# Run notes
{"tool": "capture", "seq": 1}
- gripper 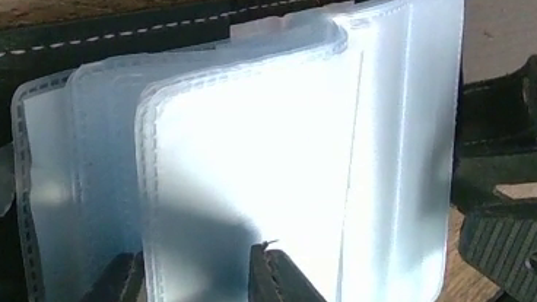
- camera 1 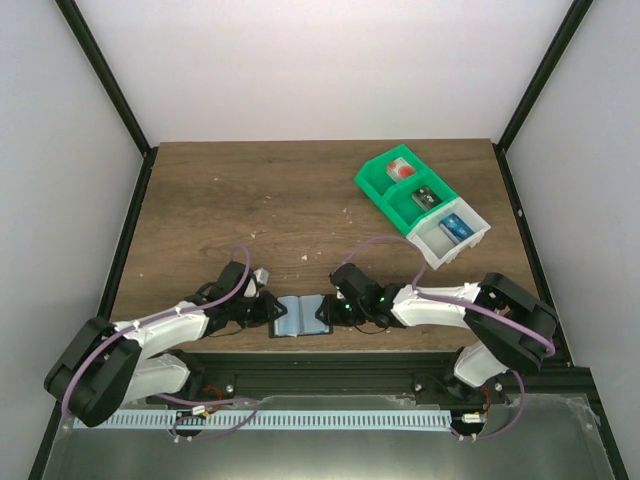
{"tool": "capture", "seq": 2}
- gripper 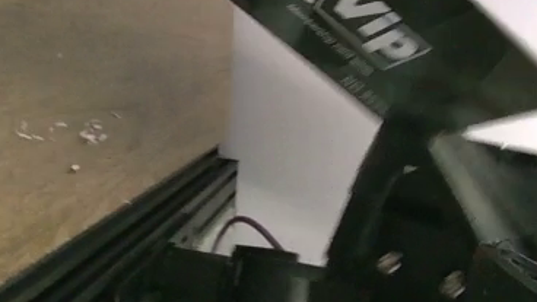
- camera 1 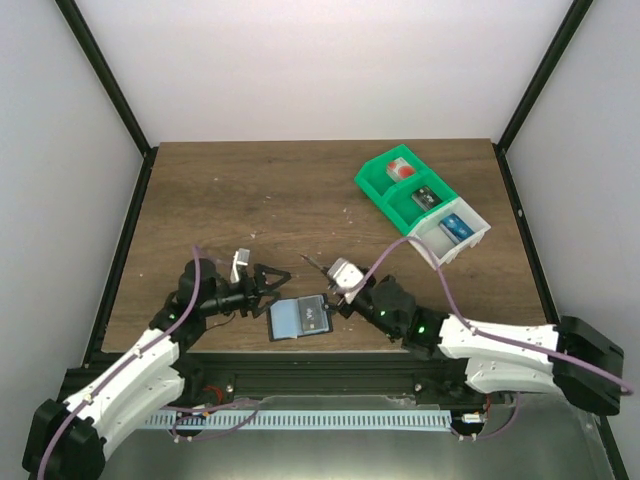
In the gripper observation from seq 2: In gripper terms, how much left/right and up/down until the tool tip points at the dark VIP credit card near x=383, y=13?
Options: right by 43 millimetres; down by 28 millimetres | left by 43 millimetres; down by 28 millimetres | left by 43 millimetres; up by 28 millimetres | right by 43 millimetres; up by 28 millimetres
right by 43 millimetres; up by 28 millimetres
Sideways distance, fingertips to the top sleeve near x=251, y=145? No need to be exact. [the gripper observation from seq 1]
right by 8 millimetres
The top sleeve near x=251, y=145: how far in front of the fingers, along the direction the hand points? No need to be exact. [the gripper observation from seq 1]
7 millimetres
